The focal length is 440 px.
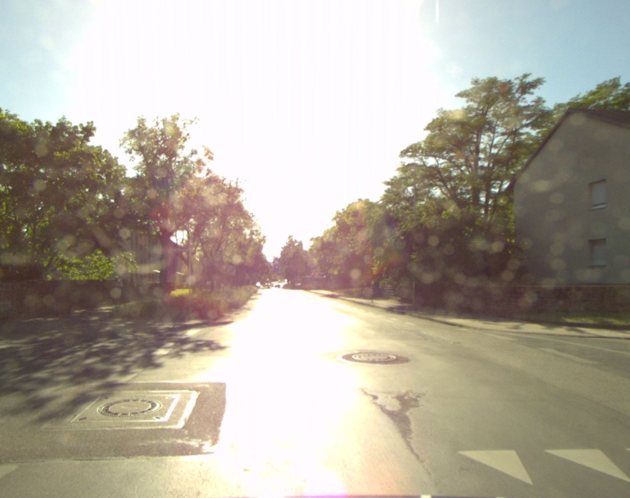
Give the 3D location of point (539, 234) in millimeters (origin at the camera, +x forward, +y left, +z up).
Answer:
(26167, -12594, 715)

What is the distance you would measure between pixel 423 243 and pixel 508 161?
1099cm

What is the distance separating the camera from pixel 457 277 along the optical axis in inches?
869

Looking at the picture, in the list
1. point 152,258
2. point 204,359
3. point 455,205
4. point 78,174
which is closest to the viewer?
point 204,359

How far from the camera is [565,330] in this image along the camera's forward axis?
14.7m

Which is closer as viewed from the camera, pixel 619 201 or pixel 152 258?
pixel 619 201

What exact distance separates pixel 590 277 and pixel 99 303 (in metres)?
25.0

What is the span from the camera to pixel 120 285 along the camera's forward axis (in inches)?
911

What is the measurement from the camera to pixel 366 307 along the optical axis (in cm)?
2827

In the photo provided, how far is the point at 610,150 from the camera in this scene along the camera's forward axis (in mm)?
21761

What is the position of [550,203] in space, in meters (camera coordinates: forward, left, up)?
(25.38, -12.73, 2.36)

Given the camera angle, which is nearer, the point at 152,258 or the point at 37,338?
the point at 37,338

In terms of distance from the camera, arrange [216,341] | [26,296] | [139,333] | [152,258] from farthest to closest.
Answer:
[152,258] > [26,296] > [139,333] > [216,341]

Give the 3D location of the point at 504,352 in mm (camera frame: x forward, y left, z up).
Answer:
(10175, -4233, -2370)

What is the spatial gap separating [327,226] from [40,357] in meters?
50.1

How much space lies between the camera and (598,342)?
1268 centimetres

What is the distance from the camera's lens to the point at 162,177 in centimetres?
1676

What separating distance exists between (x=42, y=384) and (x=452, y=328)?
13.5 metres

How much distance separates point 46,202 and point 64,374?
1313cm

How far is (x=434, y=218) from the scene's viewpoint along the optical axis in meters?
25.4

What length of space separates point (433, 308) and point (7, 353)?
20407mm

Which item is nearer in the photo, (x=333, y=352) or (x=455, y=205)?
(x=333, y=352)

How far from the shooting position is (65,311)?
18696mm
